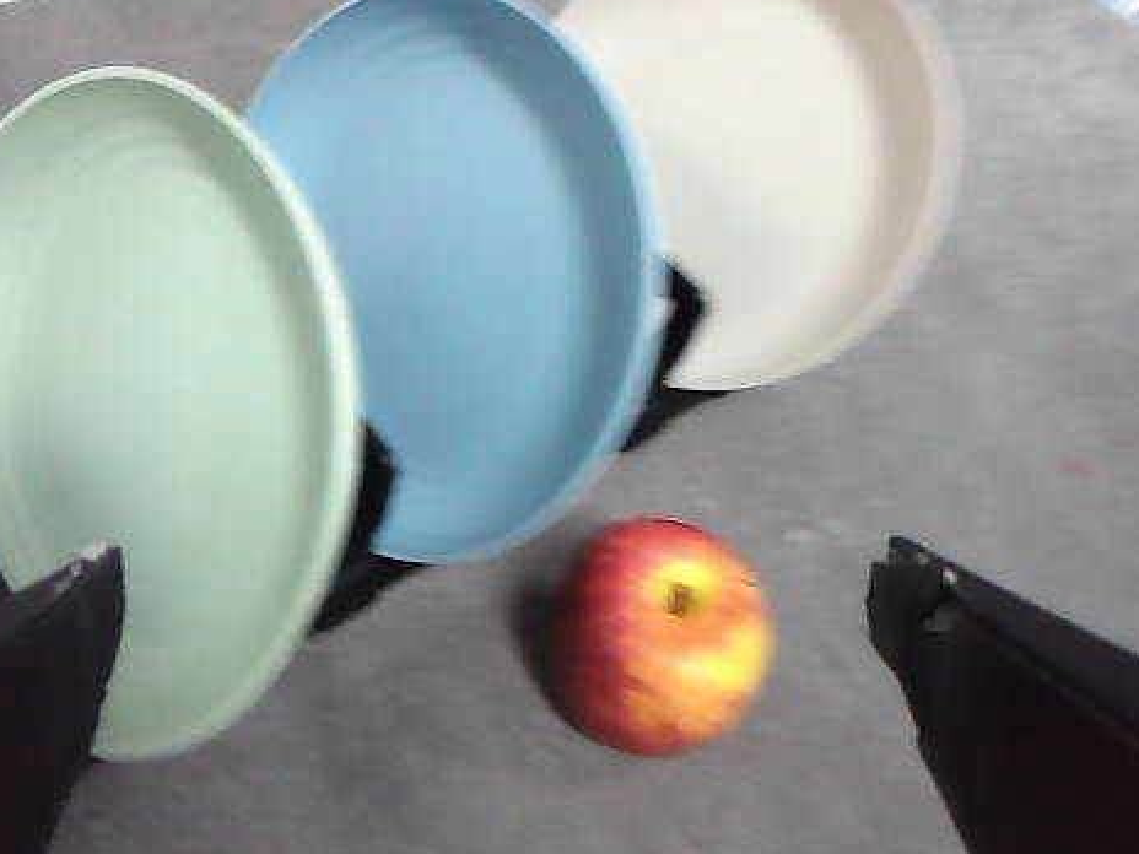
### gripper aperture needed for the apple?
7.1 cm

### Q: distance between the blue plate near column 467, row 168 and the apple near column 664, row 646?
18.1 cm

